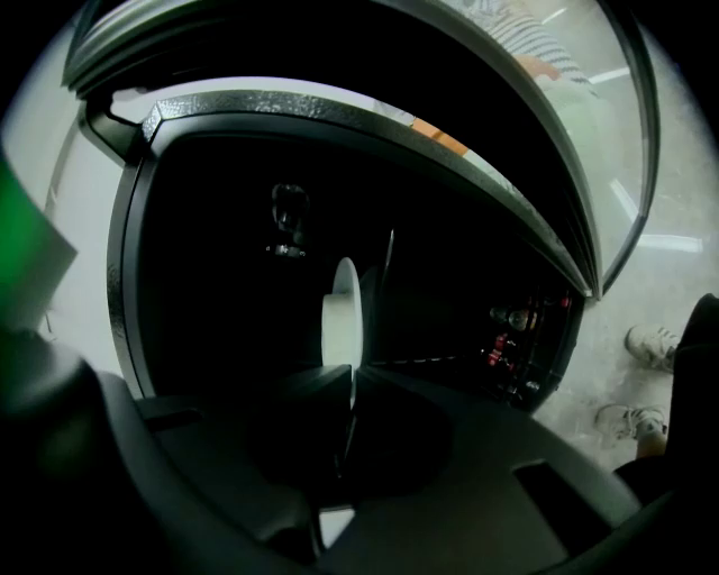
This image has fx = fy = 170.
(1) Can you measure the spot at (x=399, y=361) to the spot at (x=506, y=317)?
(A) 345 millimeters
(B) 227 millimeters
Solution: A
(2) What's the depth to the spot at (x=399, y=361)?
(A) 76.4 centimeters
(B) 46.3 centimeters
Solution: B
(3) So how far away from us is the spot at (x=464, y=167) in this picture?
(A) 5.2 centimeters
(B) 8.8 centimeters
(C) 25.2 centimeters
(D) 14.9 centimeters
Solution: B
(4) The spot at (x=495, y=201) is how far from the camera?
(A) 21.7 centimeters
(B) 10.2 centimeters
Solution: B
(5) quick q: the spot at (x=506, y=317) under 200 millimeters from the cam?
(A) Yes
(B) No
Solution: B
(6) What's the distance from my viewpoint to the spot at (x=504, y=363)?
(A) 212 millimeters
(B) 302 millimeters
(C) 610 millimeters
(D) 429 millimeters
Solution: D
